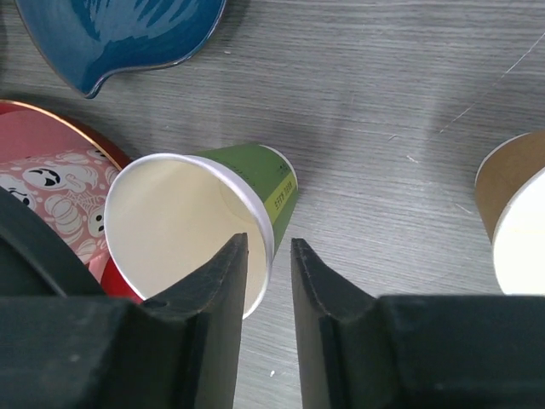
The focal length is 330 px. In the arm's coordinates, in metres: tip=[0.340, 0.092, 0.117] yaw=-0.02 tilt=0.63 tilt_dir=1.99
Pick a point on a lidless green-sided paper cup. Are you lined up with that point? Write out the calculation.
Lidless green-sided paper cup: at (255, 174)
Going straight down, the gripper lands at: (267, 244)
Offset right in the image ≈ -0.015 m
Offset up in the image ≈ 0.026 m
Image right, in the arm's axes = (cos(yaw), sin(yaw)) = (cos(-0.02), sin(-0.02)) = (1.000, -0.020)
Image up, in the arm's axes = (-sin(yaw), cos(yaw)) = (0.020, 1.000)
Move = offset right * image right + offset up * image up = -0.015 * (1.000, -0.020) + 0.026 * (0.020, 1.000) = (-0.014, 0.026) m
New position = tip + move = (0.340, 0.092) + (-0.014, 0.026) = (0.326, 0.118) m
Distance to move = sqrt((-0.014)^2 + 0.026^2) = 0.030 m
Lined up (within 0.02 m)? 0.030 >= 0.02, so no
